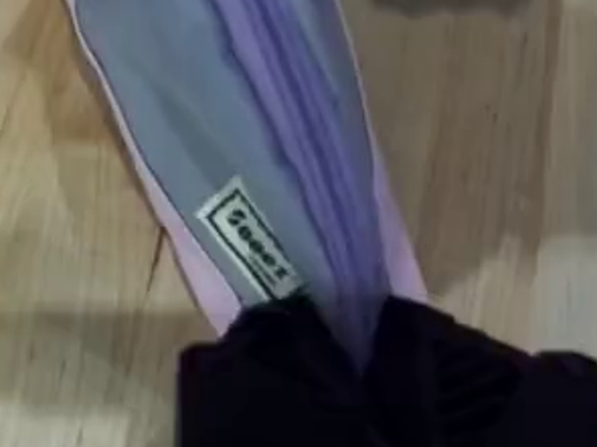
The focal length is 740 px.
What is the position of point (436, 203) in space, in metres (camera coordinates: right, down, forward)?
(0.049, -0.007, 0.287)

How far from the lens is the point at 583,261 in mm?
294

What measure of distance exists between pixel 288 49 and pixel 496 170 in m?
0.135

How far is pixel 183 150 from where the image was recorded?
195mm

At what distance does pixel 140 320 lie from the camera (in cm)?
24.9

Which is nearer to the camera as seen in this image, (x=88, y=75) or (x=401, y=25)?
(x=88, y=75)

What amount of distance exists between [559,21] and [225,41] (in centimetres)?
18.3

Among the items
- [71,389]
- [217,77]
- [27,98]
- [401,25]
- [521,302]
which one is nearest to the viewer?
[217,77]

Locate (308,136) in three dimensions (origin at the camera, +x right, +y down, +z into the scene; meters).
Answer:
(0.002, -0.021, 0.185)

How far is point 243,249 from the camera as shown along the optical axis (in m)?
0.192

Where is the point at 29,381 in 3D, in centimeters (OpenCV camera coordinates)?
(-9.0, 5.3, 23.4)

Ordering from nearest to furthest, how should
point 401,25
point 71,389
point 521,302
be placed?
1. point 71,389
2. point 521,302
3. point 401,25

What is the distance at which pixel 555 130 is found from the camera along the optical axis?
306 millimetres

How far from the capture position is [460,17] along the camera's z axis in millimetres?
311

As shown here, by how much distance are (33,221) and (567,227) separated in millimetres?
196

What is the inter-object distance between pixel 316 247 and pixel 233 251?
0.075 ft

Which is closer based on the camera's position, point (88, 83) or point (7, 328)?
point (7, 328)

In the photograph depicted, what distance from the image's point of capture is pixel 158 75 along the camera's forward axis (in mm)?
196

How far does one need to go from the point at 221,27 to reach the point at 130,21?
29 mm

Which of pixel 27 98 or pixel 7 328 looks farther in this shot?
pixel 27 98

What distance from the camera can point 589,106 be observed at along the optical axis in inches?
12.32

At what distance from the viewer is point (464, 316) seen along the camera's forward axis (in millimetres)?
277

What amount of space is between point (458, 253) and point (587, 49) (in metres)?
0.103
